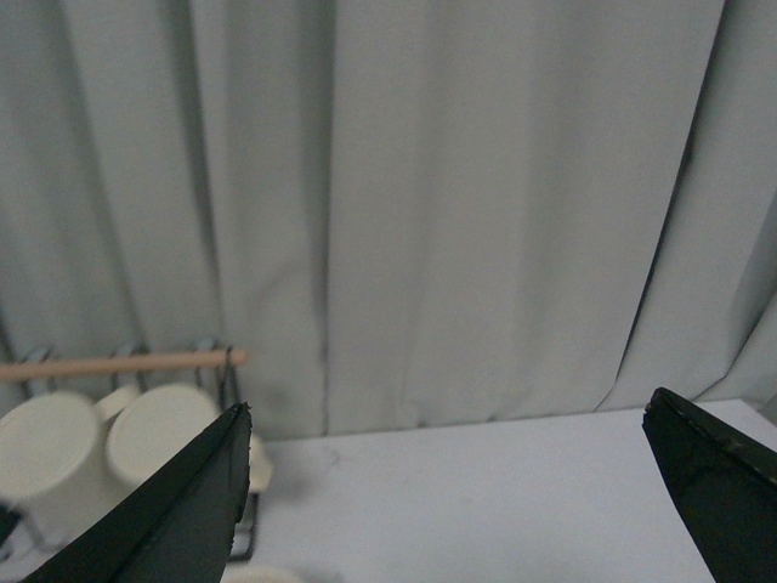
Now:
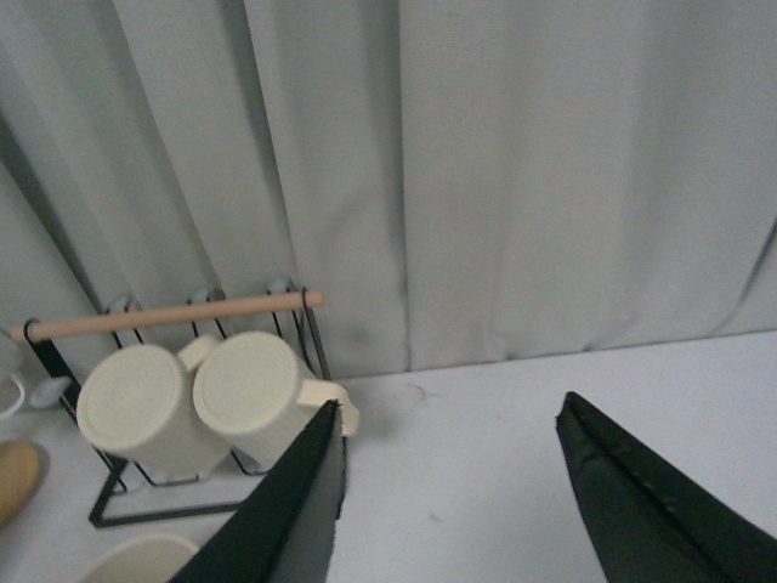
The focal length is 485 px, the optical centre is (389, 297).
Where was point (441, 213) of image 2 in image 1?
[360, 286]
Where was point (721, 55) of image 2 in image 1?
[584, 178]
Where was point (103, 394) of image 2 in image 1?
[11, 440]
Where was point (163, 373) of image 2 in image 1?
[78, 421]
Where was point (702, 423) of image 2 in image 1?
[587, 487]
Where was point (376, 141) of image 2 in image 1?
[306, 220]
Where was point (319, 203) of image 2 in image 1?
[251, 270]
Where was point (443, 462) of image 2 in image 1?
[352, 523]
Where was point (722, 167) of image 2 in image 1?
[592, 264]
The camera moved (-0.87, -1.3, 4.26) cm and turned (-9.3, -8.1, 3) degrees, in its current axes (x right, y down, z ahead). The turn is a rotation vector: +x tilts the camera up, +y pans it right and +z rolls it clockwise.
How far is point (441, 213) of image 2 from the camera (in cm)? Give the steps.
In image 1: (360, 286)
Lens distortion: small
Without the rotation = (360, 286) rotated by (9.3, 8.1, -3) degrees = (426, 206)
Parallax in x = 426 - 441 = -15 px
Pixels from centre = 426 - 389 = 37 px
Depth = (focal length * move right - pixels from centre * move ahead) / parallax = (485 * (-0.87) - 37 * 4.26) / (-15) = (-421.95 - 157.62) / (-15) = -579.57 / (-15) = 38.6 cm
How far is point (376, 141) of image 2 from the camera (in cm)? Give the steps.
In image 1: (306, 220)
Lens distortion: small
Without the rotation = (306, 220) rotated by (9.3, 8.1, -3) degrees = (368, 141)
Parallax in x = 368 - 376 = -8 px, too small to triangulate
Depth ≈ 35.8 cm
